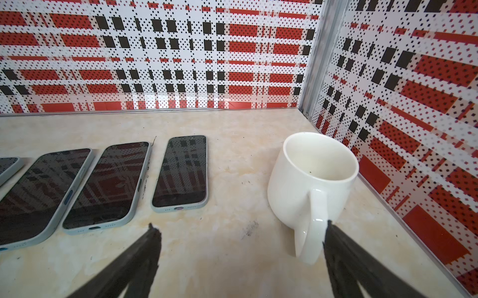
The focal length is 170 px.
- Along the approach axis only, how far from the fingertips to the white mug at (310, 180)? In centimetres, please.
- Approximately 6.7cm
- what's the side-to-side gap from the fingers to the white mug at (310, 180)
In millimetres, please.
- Right: 67mm
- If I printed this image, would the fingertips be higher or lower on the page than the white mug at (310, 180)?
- Lower
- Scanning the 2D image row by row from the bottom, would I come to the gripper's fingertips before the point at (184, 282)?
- No
